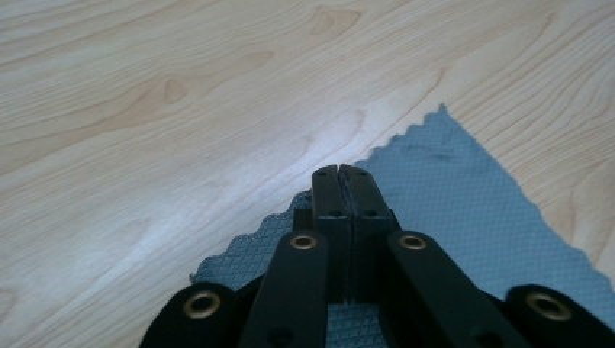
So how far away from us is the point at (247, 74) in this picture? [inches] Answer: Approximately 6.7 in
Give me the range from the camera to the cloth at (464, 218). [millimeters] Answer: Approximately 140 mm
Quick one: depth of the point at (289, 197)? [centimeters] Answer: Approximately 14.5 cm
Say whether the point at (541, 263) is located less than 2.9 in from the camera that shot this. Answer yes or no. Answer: No
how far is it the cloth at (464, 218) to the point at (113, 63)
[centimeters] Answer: Approximately 19.0 cm
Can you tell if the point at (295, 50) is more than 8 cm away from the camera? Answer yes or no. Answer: Yes
